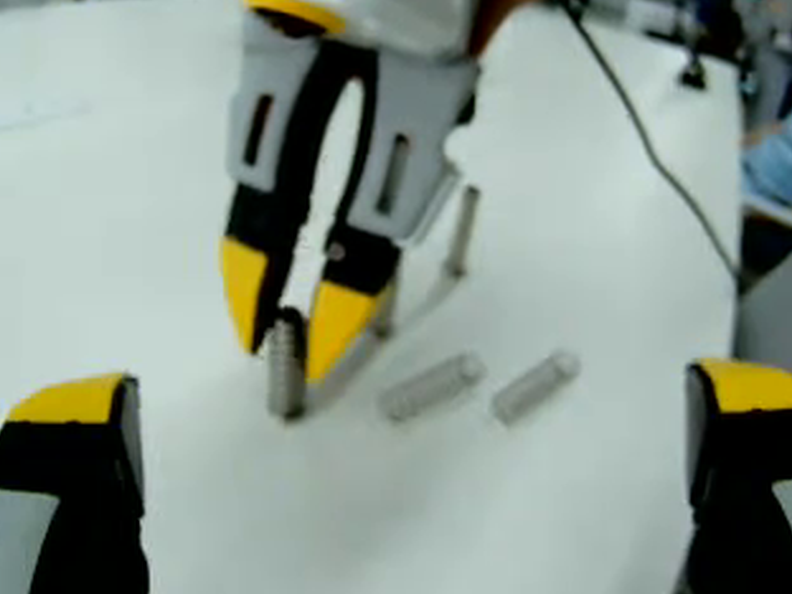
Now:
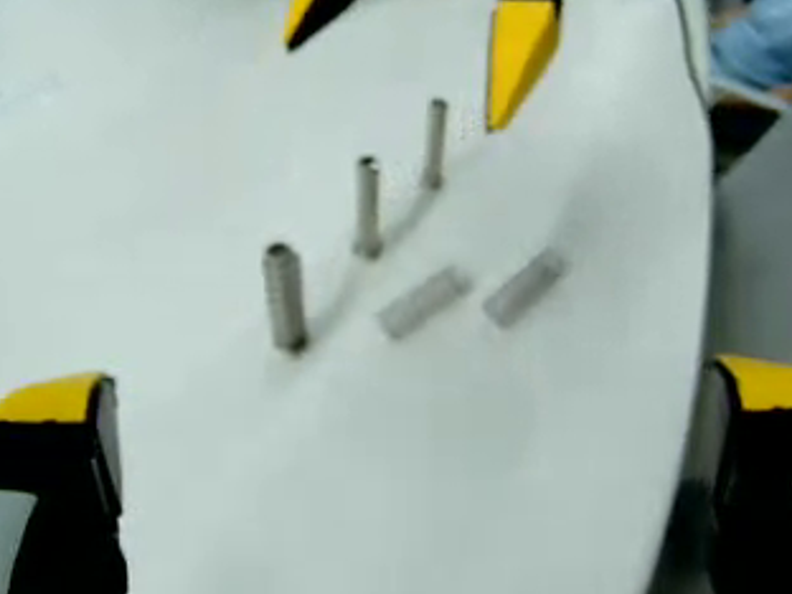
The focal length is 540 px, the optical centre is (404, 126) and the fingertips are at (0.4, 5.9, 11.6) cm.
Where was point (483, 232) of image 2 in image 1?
[498, 326]
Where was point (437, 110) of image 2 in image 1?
[470, 198]
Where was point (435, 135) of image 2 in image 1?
[464, 224]
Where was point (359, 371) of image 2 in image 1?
[357, 452]
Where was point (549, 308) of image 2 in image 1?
[557, 408]
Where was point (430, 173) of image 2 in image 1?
[453, 261]
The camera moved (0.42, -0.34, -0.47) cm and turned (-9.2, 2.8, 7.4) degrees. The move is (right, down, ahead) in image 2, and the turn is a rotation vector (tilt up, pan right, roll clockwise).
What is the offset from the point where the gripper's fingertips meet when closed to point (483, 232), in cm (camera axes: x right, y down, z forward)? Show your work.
Match in image 1: (498, 326)
Lens distortion: too large to triangulate
Estimated depth ≈ 30.6 cm
Right of the camera ≈ 4.6 cm
Down from the camera ≈ 6.1 cm
Offset = (right, down, depth) - fingertips = (4.6, 6.1, 30.6) - (0.4, 5.9, 11.6) = (4.2, 0.2, 19.0) cm
Would closing now pinch that exact spot? no
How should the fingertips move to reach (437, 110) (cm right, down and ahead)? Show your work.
Match in image 1: (470, 198)
Lens distortion: small
Corrected for the turn = (470, 198) rotated by (9.2, -2.8, -7.4) degrees = (446, 104)
Parallax in x = 446 - 437 = 9 px, too small to triangulate
Estimated depth ≈ 32.2 cm
Right of the camera = (x - centre x) * depth / focal length = (437 - 404) * 32.2 / 540 = 2.0 cm
Down from the camera = (y - centre y) * depth / focal length = (110 - 126) * 32.2 / 540 = -1.0 cm
Offset = (right, down, depth) - fingertips = (2.0, -1.0, 32.2) - (0.4, 5.9, 11.6) = (1.6, -6.9, 20.6) cm
Would closing now pinch that exact spot? no
